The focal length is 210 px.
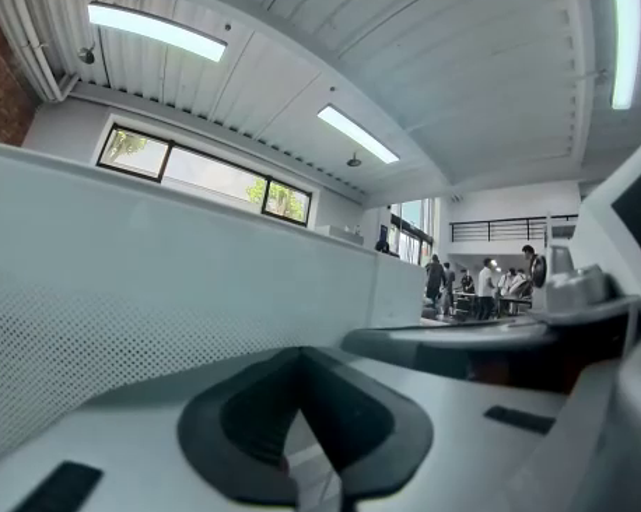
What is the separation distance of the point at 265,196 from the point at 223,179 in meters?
0.725

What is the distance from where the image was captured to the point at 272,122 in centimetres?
237.6

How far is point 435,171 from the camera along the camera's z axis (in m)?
2.688

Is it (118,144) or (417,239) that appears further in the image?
(417,239)

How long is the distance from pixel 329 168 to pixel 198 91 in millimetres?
2322

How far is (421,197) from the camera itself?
342.7 cm

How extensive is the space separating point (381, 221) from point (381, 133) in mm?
2393

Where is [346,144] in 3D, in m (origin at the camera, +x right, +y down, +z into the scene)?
(0.388, -1.562, 2.764)

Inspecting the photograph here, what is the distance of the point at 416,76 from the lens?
1479mm

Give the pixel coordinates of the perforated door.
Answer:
(58, 295)

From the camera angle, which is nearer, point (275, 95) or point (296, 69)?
point (296, 69)

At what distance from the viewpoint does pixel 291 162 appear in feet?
10.508

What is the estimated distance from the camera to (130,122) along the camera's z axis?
1803mm

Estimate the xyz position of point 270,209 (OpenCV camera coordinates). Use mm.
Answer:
(-819, -782, 3382)

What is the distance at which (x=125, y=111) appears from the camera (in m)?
1.676

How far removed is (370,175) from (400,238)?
184.8cm

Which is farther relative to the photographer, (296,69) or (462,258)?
(462,258)

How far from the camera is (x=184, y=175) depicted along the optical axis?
246.4 cm
